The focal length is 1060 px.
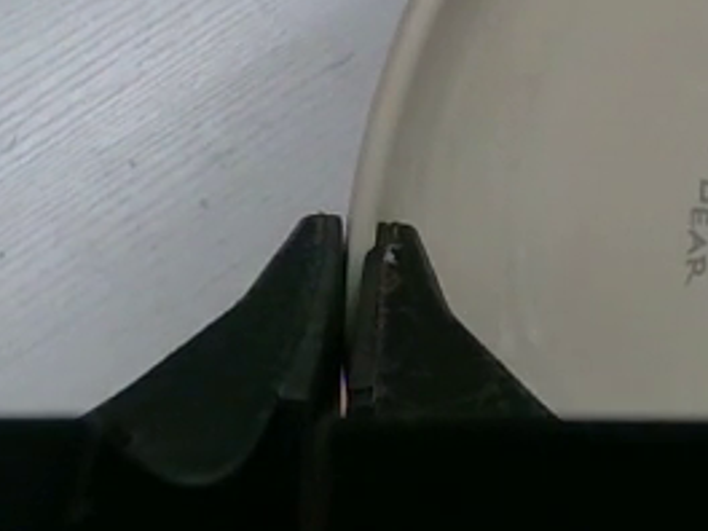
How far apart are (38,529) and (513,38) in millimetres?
129

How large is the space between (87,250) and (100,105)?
0.048 metres

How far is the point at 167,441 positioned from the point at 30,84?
0.963 ft

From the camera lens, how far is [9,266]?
344 millimetres

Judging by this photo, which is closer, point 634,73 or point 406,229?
point 406,229

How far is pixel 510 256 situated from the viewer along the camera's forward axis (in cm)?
16.7

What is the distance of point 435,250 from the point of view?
159 millimetres

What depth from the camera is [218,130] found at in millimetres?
356

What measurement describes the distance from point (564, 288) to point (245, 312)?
7.9 centimetres

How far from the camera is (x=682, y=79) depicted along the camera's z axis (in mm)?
170

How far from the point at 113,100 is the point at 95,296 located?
0.212 feet

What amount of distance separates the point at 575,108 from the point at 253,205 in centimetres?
20.6

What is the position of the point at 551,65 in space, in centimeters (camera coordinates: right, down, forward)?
(3.0, -3.1, 15.9)

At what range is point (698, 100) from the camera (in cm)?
17.3

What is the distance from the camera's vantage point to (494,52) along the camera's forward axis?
154 mm

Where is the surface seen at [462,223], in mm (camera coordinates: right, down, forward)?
(17, -7, 161)

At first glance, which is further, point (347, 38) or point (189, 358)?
point (347, 38)

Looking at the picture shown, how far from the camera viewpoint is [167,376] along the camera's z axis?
0.305 ft

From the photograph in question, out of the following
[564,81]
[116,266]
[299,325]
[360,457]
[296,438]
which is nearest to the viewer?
[360,457]

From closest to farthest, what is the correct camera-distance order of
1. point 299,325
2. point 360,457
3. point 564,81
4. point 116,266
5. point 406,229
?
point 360,457, point 299,325, point 406,229, point 564,81, point 116,266

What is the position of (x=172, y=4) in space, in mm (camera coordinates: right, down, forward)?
(-62, -89, 355)

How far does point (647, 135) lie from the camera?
17.1 centimetres

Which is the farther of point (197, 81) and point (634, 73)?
point (197, 81)
